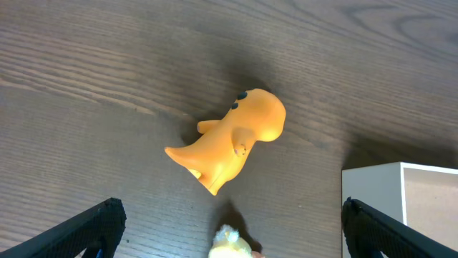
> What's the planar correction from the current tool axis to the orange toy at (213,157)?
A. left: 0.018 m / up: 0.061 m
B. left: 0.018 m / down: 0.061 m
B.
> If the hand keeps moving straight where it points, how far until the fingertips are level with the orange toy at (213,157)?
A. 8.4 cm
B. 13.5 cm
B.
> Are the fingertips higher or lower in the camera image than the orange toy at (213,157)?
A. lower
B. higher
A.
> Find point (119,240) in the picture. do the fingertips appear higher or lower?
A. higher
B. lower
A.
